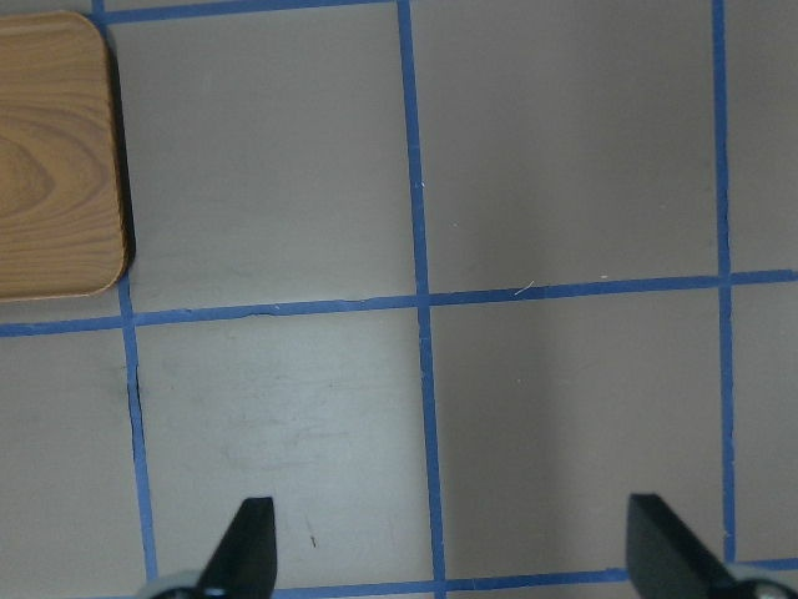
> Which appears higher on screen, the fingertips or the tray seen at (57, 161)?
the tray seen at (57, 161)
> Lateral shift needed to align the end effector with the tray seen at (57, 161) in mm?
288 left
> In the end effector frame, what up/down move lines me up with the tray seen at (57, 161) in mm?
137 up
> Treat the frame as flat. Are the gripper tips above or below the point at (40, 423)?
below
